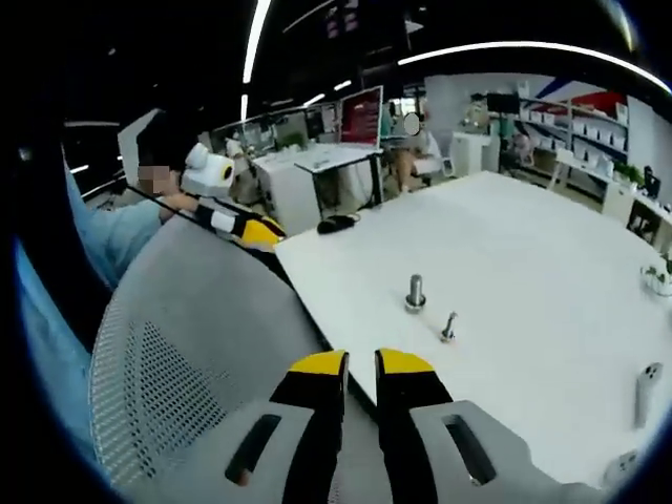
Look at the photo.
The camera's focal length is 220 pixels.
- farther object (the surface at (529, 173) | the surface at (183, 208)): surface at (529, 173)
- camera depth of the surface at (296, 129) (m): 3.58
- which nearer the surface at (339, 246) vs the surface at (450, 143): surface at (339, 246)
